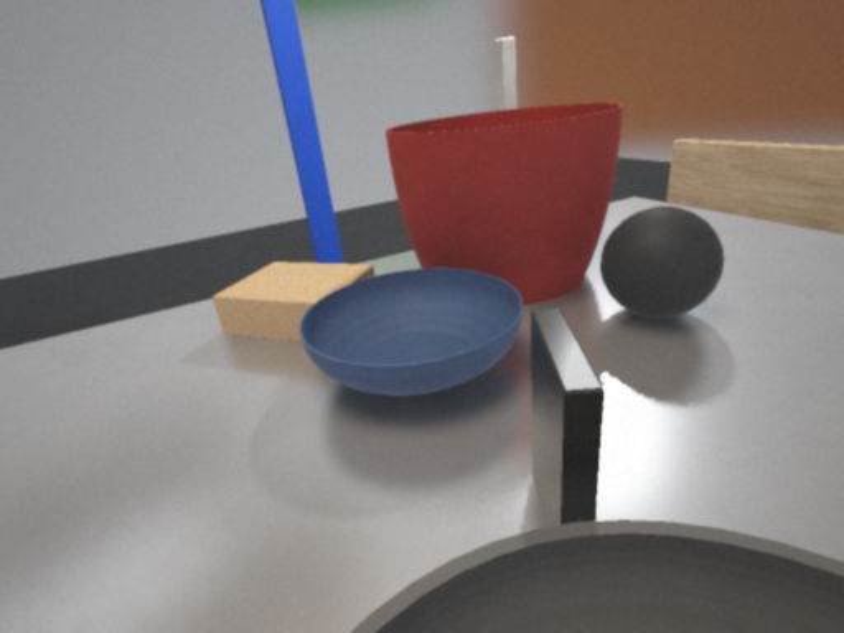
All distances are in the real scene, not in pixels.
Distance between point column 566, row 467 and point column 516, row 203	0.19m
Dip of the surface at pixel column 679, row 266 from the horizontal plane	73 degrees
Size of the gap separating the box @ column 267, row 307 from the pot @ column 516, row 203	0.03m
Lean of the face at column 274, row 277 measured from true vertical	90 degrees
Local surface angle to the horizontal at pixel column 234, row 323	90 degrees
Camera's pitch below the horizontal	25 degrees
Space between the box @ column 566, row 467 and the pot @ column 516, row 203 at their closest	0.14m
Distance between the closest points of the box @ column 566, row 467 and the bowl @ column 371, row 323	0.04m
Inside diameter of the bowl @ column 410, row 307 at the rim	0.12m
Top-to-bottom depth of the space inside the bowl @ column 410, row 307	0.03m
